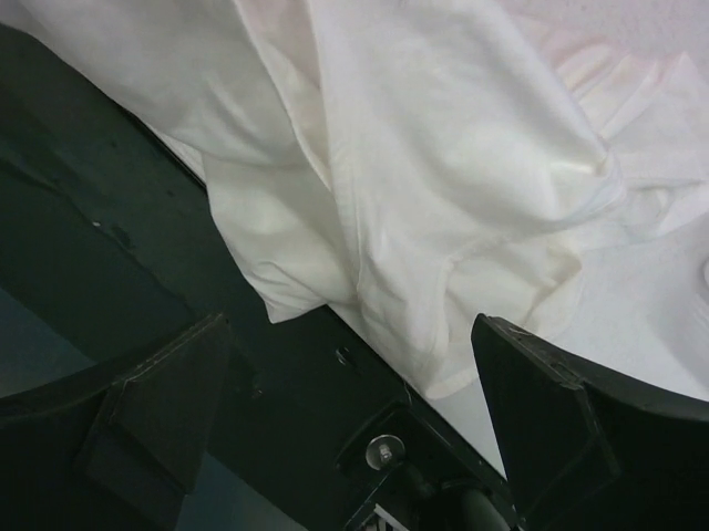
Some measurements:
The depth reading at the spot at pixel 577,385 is eight centimetres.
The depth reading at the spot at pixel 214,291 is twenty-nine centimetres.
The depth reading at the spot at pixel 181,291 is twenty-nine centimetres.
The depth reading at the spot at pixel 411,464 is thirty-two centimetres.
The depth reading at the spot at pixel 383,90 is twenty-one centimetres.
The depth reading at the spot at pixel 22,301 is twenty-seven centimetres.
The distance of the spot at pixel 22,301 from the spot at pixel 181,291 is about ten centimetres.
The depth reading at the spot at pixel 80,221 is twenty-seven centimetres.
